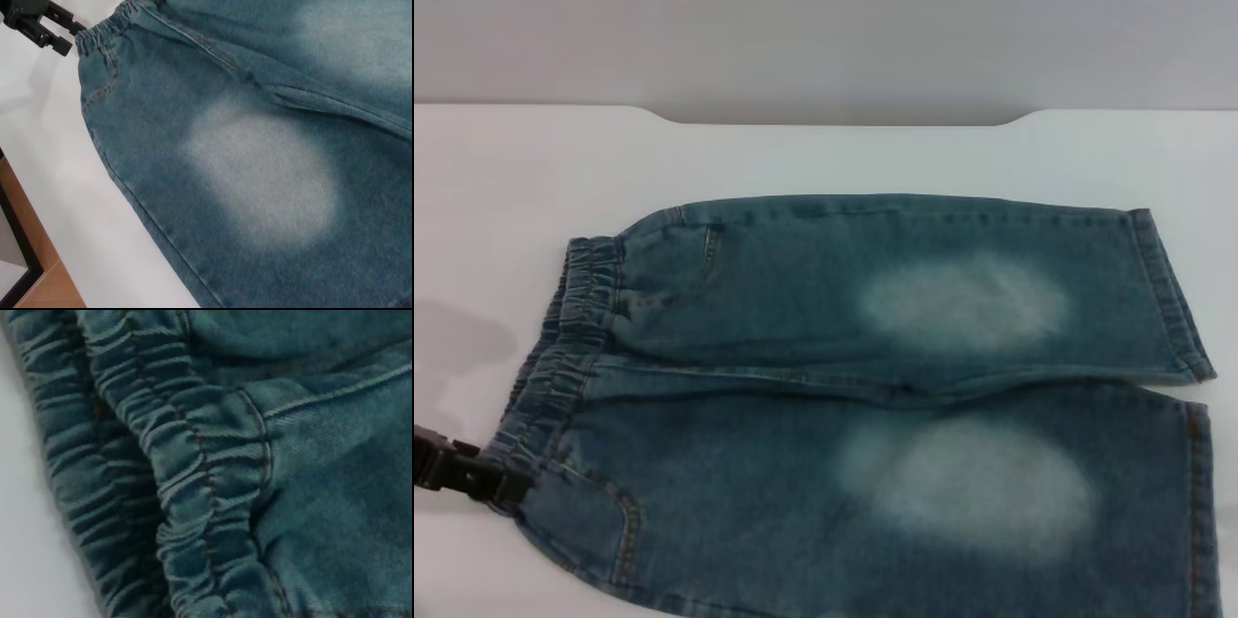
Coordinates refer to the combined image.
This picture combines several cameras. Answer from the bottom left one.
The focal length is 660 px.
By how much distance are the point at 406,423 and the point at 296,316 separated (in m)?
0.064

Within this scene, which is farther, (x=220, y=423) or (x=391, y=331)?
(x=391, y=331)

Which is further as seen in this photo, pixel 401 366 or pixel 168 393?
pixel 401 366

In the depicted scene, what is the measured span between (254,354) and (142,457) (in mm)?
61

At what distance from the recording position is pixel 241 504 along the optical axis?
0.741 ft

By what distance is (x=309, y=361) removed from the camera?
0.872ft

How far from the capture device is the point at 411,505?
10.68 inches

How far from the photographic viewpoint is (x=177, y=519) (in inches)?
8.41

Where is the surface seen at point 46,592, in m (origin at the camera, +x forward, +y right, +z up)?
(0.203, -0.049, -0.039)

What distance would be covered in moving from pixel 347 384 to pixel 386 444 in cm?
3.2

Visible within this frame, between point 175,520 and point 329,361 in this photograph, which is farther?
point 329,361

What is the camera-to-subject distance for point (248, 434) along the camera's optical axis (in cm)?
23.2

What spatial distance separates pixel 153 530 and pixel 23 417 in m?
0.057

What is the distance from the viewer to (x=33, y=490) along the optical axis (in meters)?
0.211

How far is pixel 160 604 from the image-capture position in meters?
0.216

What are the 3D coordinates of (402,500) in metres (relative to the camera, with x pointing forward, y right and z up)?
(0.271, 0.076, -0.014)

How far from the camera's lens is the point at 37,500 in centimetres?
21.0
